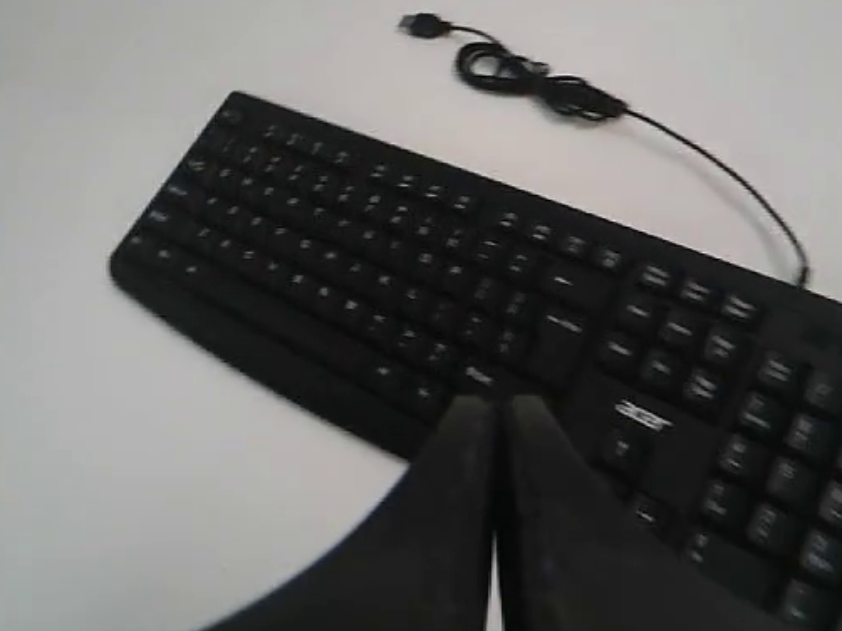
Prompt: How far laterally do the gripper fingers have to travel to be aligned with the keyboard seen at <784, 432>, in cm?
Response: right: 11.5

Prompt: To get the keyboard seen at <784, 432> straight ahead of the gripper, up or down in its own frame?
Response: down

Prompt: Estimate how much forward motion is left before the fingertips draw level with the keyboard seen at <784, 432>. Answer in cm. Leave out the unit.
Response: 17.8

